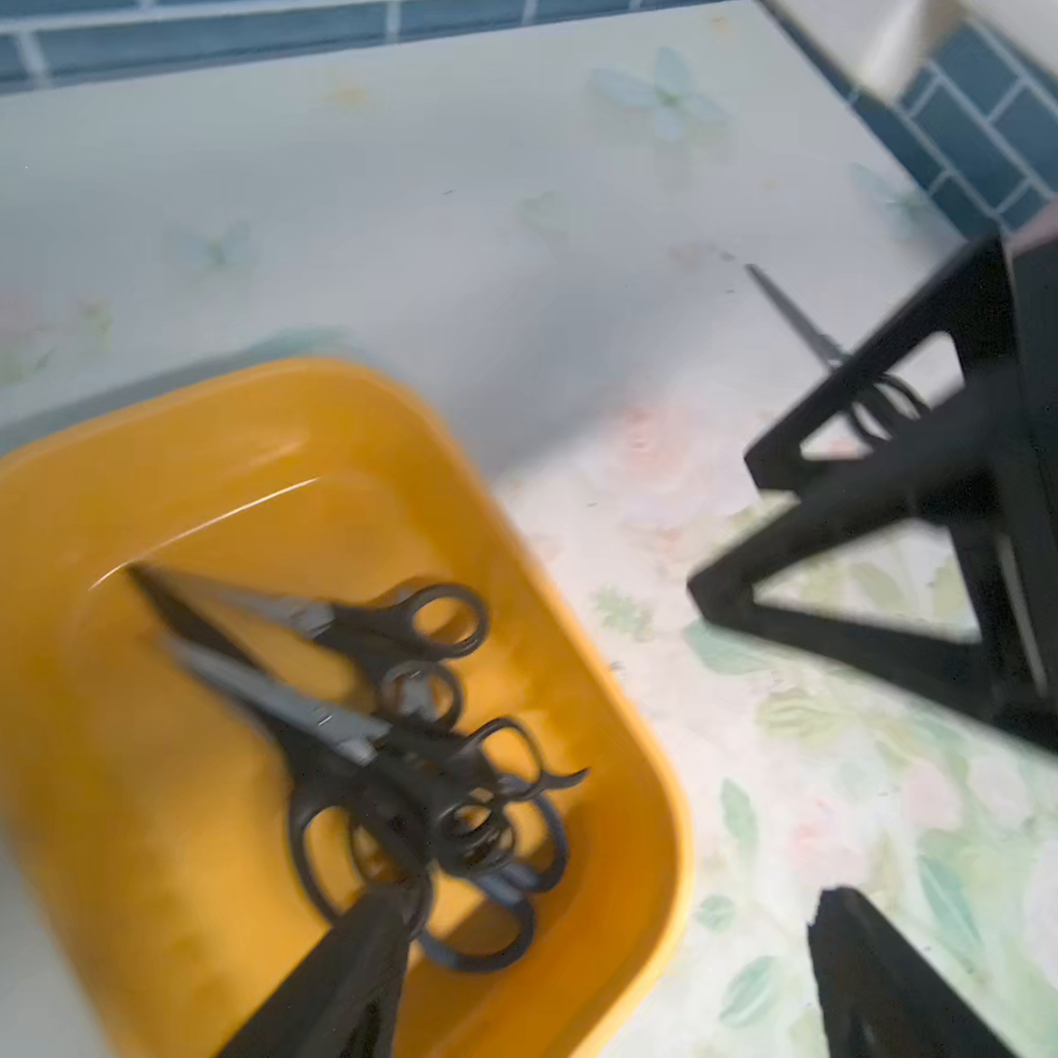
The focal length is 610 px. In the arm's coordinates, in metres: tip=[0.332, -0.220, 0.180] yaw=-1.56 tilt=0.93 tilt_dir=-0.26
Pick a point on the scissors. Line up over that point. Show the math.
Scissors: at (400, 657)
Going straight down, the gripper lands at: (477, 857)
Offset right in the picture ≈ -0.036 m
Offset up in the picture ≈ 0.068 m
Picture right, in the arm's axes = (cos(yaw), sin(yaw)) = (cos(-1.56), sin(-1.56)) = (0.011, -1.000)
Picture up, in the arm's axes = (-sin(yaw), cos(yaw)) = (1.000, 0.011)
Move = offset right × picture right + offset up × picture up = -0.036 × (0.011, -1.000) + 0.068 × (1.000, 0.011) = (0.068, 0.037) m
New position = tip + move = (0.332, -0.220) + (0.068, 0.037) = (0.400, -0.183) m
Distance to move = √(0.068² + 0.037²) = 0.077 m
Lined up already (within 0.02 m)? 0.077 ≥ 0.02, so no
